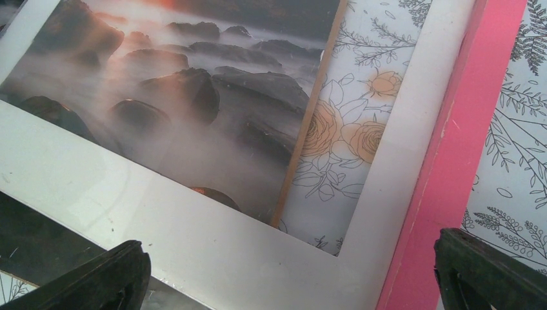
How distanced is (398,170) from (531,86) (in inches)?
3.78

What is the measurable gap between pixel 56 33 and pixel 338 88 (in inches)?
8.29

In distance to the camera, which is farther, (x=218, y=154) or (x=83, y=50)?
(x=83, y=50)

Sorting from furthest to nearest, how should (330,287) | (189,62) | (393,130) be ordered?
(189,62) → (393,130) → (330,287)

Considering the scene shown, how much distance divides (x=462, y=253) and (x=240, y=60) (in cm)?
15.7

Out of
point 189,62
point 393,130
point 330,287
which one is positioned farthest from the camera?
point 189,62

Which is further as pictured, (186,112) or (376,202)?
(186,112)

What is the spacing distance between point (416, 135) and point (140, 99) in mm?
174

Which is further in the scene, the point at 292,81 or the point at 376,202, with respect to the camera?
the point at 292,81

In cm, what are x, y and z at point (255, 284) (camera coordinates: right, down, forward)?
(-1.0, 6.5, 14.2)

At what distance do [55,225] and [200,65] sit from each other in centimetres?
13.1

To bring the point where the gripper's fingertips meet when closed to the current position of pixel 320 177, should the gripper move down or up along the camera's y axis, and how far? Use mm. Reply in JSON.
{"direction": "up", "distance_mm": 22}

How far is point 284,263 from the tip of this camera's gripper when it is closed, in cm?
5.4

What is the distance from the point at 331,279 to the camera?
0.465 ft

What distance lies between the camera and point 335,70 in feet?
0.58

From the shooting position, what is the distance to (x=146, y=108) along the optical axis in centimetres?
17.8

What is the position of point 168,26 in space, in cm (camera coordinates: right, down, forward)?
(-7.5, -9.2, 19.4)

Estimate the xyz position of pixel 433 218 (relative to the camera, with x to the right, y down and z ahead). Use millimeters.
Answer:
(76, 29, 131)

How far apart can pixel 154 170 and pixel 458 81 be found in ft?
0.59

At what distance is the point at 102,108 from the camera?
7.17 inches

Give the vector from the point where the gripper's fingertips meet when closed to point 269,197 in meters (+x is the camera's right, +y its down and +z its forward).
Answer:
(-0.005, -0.011, 0.062)

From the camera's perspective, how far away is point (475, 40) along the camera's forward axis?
154 millimetres

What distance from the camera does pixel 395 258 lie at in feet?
0.44

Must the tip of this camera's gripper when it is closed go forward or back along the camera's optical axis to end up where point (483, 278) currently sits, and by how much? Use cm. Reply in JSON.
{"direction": "back", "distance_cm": 2.4}

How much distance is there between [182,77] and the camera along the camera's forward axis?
7.16 inches

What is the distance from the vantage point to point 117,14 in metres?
0.20

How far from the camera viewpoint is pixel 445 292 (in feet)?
0.28
